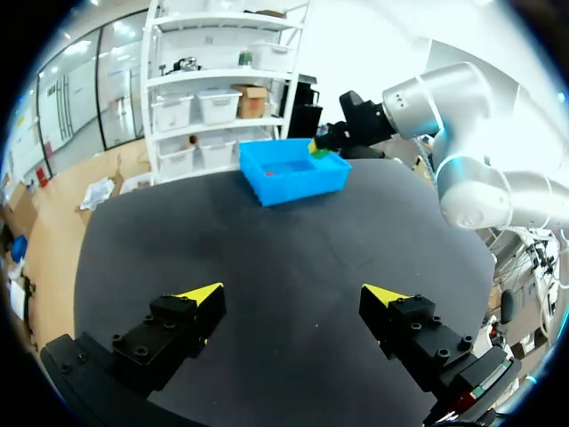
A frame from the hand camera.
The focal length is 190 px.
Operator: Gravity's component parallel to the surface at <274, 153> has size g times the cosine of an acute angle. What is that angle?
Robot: 5°.
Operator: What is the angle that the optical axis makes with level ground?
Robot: 43°.
